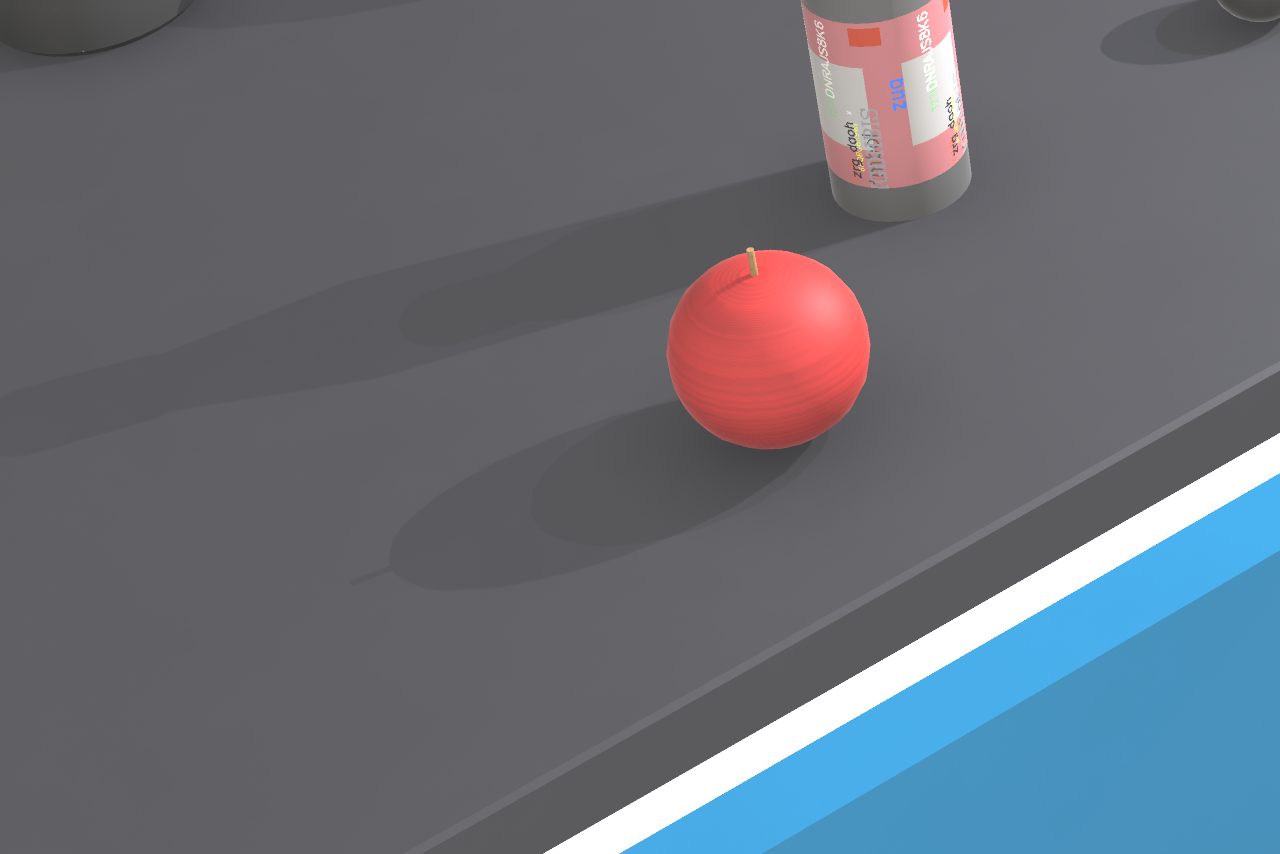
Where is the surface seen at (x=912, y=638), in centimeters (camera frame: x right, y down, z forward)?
(8.9, 6.9, 113.4)

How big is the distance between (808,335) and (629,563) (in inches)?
3.75

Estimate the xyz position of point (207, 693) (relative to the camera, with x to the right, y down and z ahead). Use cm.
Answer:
(-14.0, 8.6, 113.1)

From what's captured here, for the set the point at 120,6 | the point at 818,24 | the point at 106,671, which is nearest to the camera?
the point at 106,671

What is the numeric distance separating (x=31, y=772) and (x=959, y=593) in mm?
305

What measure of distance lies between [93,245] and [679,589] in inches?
13.29

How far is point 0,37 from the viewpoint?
1480mm

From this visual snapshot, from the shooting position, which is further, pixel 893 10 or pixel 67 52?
pixel 67 52

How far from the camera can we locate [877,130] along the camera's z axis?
1250mm

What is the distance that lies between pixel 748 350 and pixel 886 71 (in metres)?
0.147

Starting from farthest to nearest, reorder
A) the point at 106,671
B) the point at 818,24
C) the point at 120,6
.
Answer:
1. the point at 120,6
2. the point at 818,24
3. the point at 106,671

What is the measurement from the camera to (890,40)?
1227 mm

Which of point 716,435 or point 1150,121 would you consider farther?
point 1150,121

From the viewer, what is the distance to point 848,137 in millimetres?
1258

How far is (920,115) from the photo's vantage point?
1248 millimetres

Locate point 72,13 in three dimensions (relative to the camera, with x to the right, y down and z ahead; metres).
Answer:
(-0.236, -0.172, 1.452)

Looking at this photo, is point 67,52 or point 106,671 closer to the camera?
point 106,671

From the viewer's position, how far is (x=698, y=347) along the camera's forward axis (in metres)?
1.149

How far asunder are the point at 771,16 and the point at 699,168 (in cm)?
10.7

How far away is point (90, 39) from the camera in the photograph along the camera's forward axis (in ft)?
4.790

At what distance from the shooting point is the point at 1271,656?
772 millimetres

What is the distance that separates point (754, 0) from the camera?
55.61 inches

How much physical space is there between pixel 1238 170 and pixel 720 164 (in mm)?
196
